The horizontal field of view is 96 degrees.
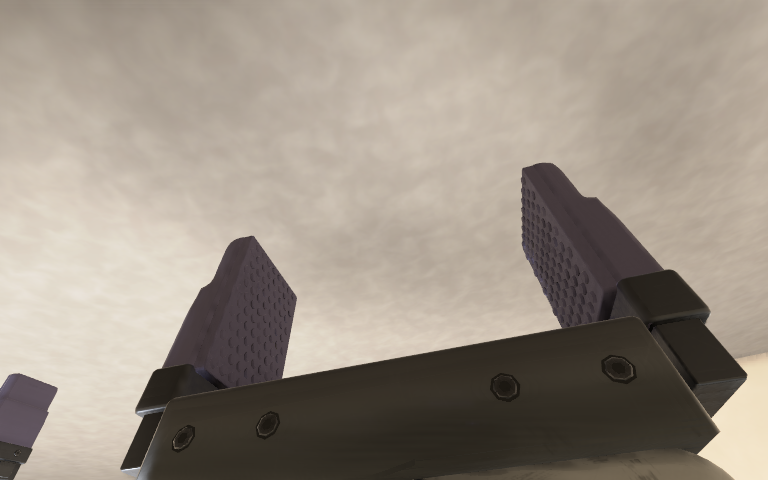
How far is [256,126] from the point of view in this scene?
0.508 m

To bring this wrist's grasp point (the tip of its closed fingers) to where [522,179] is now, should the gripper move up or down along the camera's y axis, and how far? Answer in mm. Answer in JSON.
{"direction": "up", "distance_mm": 20}

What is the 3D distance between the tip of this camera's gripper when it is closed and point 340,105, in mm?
422

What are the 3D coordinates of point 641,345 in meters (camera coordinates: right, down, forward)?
(0.042, 0.017, 0.057)

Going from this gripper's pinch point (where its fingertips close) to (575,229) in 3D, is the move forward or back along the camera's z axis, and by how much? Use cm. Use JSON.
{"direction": "back", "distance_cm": 4.4}

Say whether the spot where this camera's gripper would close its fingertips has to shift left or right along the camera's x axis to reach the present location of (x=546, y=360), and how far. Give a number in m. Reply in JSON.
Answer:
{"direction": "right", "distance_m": 0.024}

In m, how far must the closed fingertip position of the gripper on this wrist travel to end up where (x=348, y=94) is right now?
0.417

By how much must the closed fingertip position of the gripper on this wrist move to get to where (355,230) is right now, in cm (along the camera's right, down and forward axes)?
(-5.9, -1.9, 55.1)

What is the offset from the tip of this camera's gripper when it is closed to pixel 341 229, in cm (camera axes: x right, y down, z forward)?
(-8.6, -2.1, 54.5)

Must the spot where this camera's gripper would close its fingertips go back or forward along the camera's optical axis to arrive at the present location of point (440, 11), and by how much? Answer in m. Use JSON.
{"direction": "forward", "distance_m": 0.299}

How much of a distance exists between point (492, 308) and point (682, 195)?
0.488 metres

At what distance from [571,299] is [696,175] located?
831 mm

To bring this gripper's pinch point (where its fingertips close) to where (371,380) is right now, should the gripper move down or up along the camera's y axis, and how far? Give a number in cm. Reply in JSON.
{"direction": "down", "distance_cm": 2.6}

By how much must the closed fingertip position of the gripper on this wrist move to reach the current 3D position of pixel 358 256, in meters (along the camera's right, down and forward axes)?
(-0.058, 0.035, 0.607)

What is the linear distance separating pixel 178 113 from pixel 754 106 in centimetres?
91.7

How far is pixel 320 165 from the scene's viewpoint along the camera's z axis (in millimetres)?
568

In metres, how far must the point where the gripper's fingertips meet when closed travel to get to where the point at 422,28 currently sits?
0.414

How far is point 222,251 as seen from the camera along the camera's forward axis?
68.1cm

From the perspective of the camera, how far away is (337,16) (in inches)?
16.59

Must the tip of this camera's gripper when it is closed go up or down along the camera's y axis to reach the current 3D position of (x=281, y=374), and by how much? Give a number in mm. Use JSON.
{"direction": "down", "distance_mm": 47}
